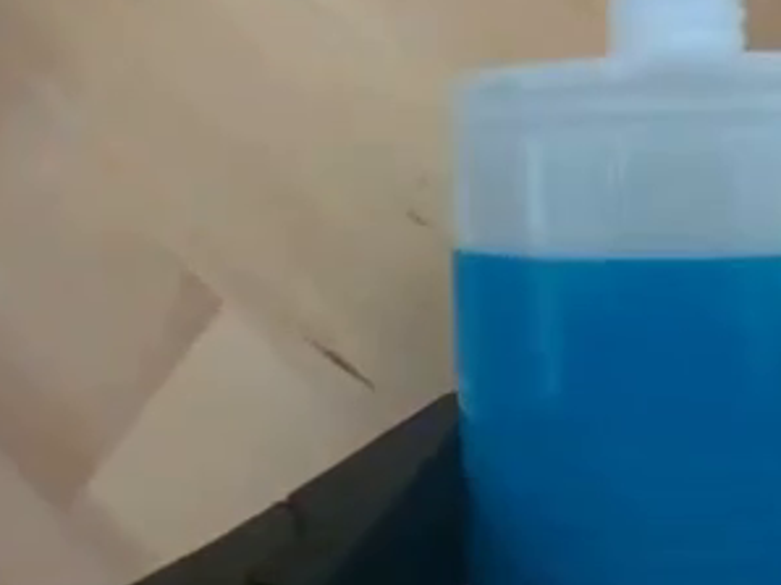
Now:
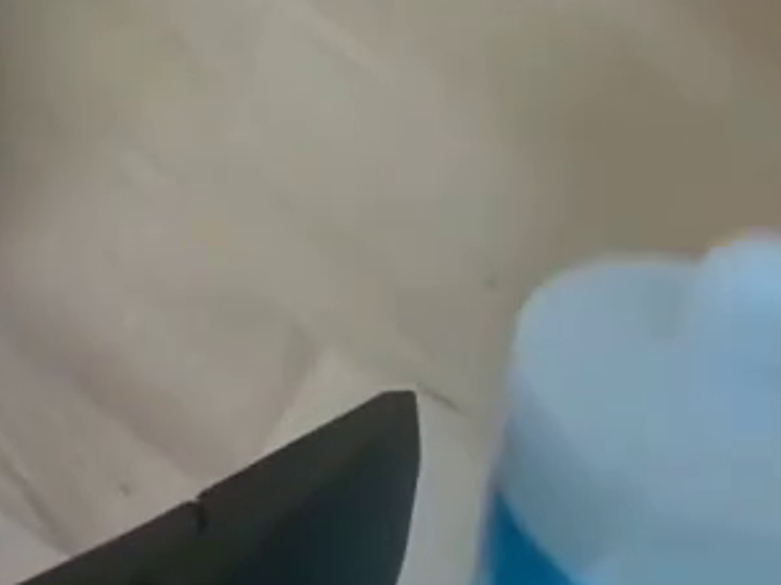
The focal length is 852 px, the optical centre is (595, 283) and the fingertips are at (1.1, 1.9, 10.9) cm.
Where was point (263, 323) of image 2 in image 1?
[150, 281]
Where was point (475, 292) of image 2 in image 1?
[397, 227]
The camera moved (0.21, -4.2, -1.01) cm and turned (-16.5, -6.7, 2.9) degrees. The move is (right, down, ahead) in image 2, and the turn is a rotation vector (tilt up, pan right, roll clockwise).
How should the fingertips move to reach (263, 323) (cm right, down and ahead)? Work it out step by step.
Match in image 1: (150, 281)
Lens distortion: small
Corrected for the turn = (150, 281) rotated by (16.5, 6.7, -2.9) degrees = (251, 55)
Disparity in y = 55 - 323 = -268 px
Pixels from centre = 55 - 283 = -228 px
Depth = (focal length * move down - pixels from centre * move ahead) / disparity = (852 * (-4.2) - (-228) * (-1.01)) / (-268) = (-3578.4 - 230.28) / (-268) = -3808.68 / (-268) = 14.2 cm
Right of the camera = (x - centre x) * depth / focal length = (263 - 595) * 14.2 / 852 = -5.5 cm
Down from the camera = (y - centre y) * depth / focal length = (323 - 283) * 14.2 / 852 = 0.7 cm
From the fingertips = (right, down, depth) - fingertips = (-5.5, 0.7, 14.2) - (1.1, 1.9, 10.9) = (-6.6, -1.2, 3.3) cm
Between the fingers? no
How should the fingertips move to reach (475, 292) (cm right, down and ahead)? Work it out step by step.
Match in image 1: (397, 227)
Lens distortion: small
Corrected for the turn = (397, 227) rotated by (16.5, 6.7, -2.9) degrees = (482, -19)
Disparity in y = -19 - 292 = -311 px
Pixels from centre = -19 - 283 = -302 px
Depth = (focal length * move down - pixels from centre * move ahead) / disparity = (852 * (-4.2) - (-302) * (-1.01)) / (-311) = (-3578.4 - 305.02) / (-311) = -3883.42 / (-311) = 12.5 cm
Right of the camera = (x - centre x) * depth / focal length = (475 - 595) * 12.5 / 852 = -1.8 cm
Down from the camera = (y - centre y) * depth / focal length = (292 - 283) * 12.5 / 852 = 0.1 cm
From the fingertips = (right, down, depth) - fingertips = (-1.8, 0.1, 12.5) - (1.1, 1.9, 10.9) = (-2.9, -1.8, 1.6) cm
Between the fingers? no
